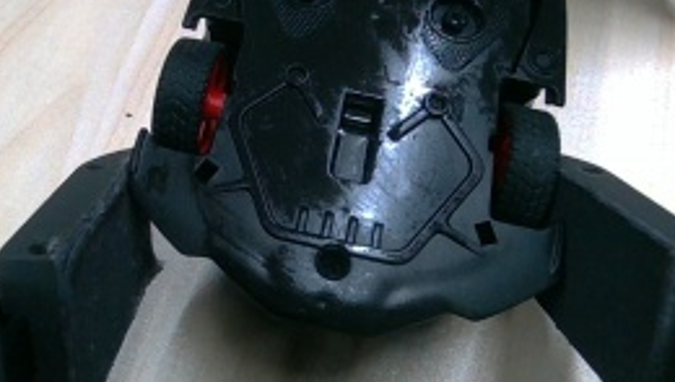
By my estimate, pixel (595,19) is 5.3 inches from the camera.
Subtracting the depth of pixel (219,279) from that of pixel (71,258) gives -2.0 inches.
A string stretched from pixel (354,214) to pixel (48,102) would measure 3.9 inches.
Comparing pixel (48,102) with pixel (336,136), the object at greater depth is pixel (48,102).
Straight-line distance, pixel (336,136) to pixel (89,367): 1.8 inches.
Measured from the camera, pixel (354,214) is 3.1 inches away.
